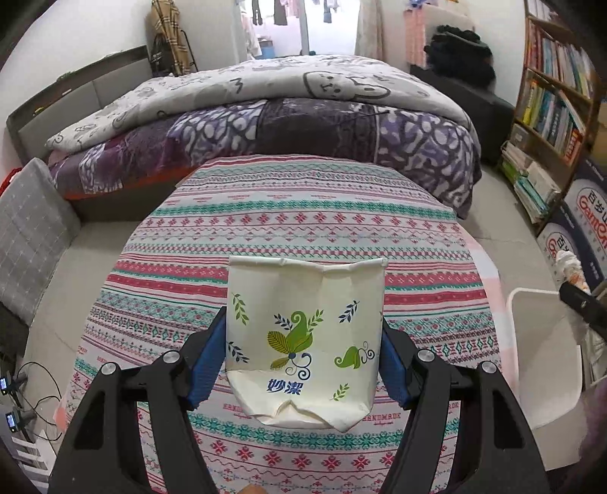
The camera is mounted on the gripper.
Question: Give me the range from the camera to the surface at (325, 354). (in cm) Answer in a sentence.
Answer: The surface at (325, 354) lies at roughly 9.3 cm from the camera.

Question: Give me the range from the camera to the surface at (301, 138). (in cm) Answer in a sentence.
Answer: The surface at (301, 138) lies at roughly 46.7 cm from the camera.

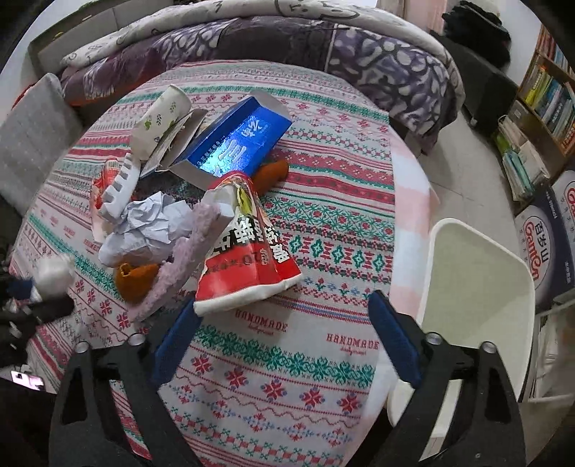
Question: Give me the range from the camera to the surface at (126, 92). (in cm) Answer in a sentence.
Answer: The surface at (126, 92) lies at roughly 51.4 cm from the camera.

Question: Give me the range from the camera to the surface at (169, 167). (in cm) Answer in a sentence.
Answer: The surface at (169, 167) lies at roughly 18.3 cm from the camera.

